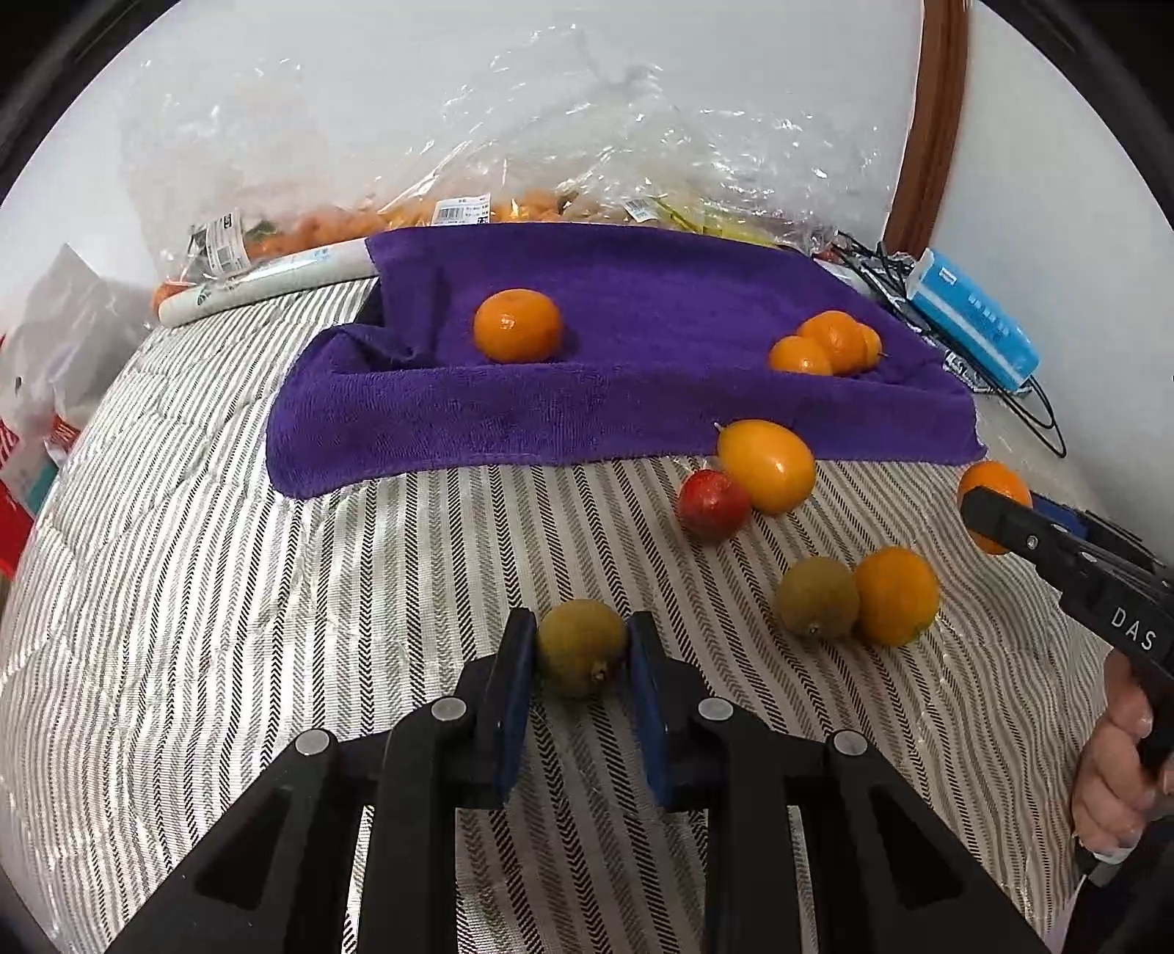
**Question:** Suppose the small green-brown fruit at (x=582, y=646) and the yellow-orange fruit at (x=765, y=464) trade spots. Would the small green-brown fruit at (x=582, y=646) then be the one farther right in the image?
**Answer:** Yes

**Question:** If you flipped this picture across its horizontal axis, on which side of the small green-brown fruit at (x=582, y=646) would the orange at (x=897, y=596) be: left or right?
**Answer:** Right

